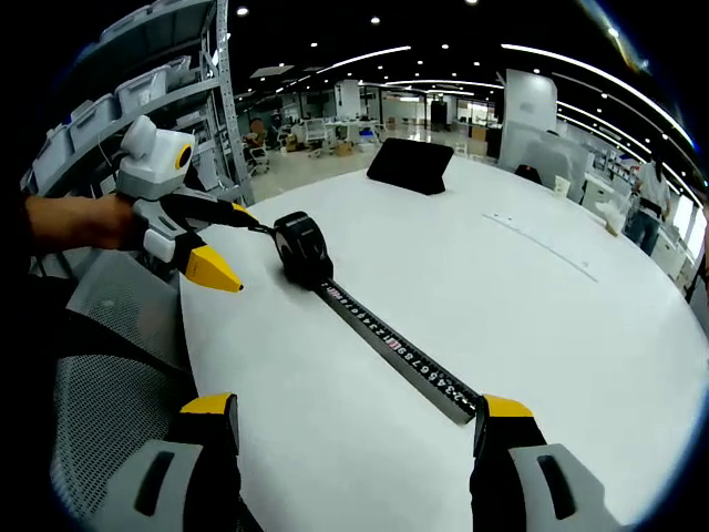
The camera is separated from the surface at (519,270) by 0.302 m.
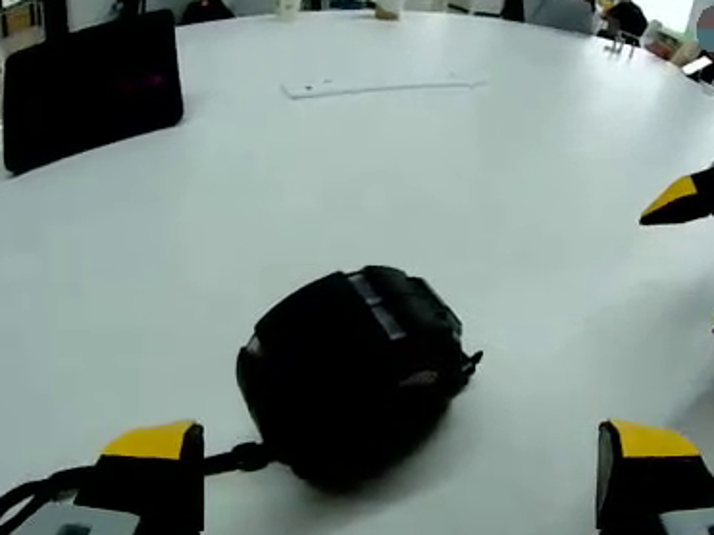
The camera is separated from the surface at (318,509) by 0.164 m.
